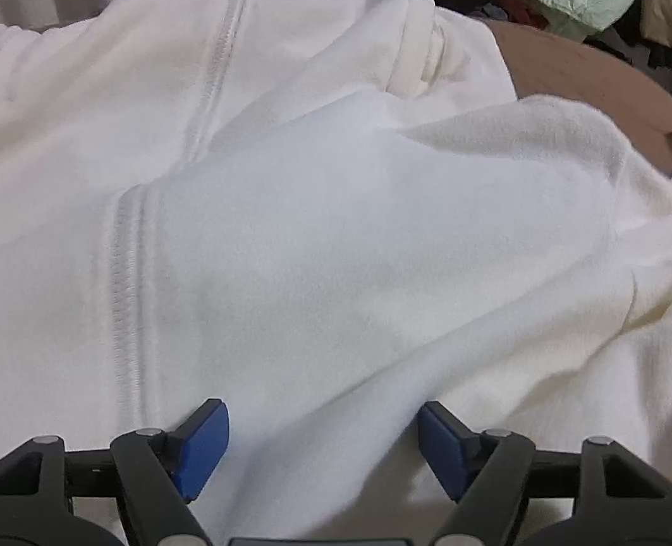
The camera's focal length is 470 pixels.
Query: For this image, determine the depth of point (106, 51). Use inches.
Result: 9.4 inches
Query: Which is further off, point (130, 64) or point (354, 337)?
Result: point (130, 64)
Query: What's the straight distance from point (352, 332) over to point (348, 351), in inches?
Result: 0.3 inches
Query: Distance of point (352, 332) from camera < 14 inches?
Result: yep
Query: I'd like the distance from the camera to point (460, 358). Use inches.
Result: 6.1 inches
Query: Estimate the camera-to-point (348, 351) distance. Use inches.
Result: 6.2 inches
